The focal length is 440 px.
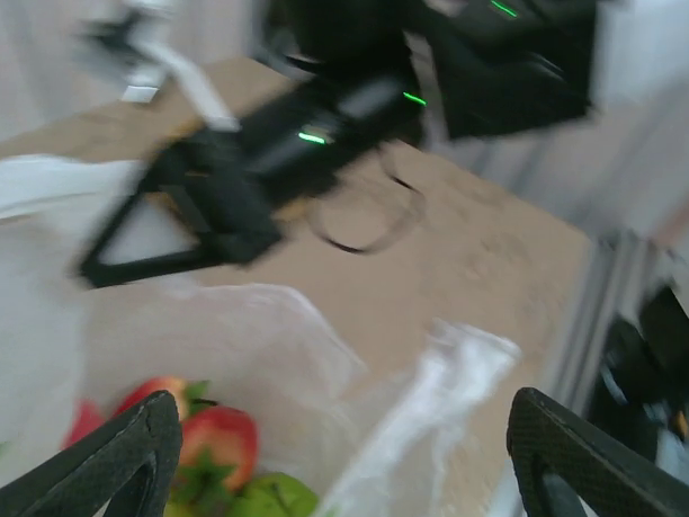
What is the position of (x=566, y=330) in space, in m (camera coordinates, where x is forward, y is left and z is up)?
(0.533, -0.269, -0.087)

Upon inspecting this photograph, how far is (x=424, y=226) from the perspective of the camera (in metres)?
0.609

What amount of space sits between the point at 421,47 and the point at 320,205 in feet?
1.294

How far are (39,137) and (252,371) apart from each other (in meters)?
0.447

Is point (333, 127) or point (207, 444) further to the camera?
point (207, 444)

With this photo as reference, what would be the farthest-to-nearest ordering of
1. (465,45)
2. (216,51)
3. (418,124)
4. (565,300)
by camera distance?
(216,51)
(565,300)
(418,124)
(465,45)

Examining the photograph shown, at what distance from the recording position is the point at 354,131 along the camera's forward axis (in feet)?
0.742

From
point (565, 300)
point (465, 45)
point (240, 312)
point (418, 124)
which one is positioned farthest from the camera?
point (565, 300)

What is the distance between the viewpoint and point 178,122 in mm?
658

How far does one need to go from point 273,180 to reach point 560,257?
0.531 meters

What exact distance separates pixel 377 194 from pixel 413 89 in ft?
1.338

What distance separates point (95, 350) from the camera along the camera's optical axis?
15.86 inches

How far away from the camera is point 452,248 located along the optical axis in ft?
1.937

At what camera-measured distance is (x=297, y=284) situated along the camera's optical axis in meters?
0.500

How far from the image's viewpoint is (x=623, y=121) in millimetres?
625

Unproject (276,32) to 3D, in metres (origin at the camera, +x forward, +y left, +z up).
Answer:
(0.829, 0.130, 0.431)

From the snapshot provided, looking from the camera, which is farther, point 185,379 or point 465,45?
point 185,379

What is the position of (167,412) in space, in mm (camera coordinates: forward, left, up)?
(90, 37, -32)

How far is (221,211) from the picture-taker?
19.5 cm

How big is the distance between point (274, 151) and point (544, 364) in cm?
41.8

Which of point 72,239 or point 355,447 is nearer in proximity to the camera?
point 72,239

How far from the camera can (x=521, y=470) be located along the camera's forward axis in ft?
0.305

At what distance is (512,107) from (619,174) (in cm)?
57.1
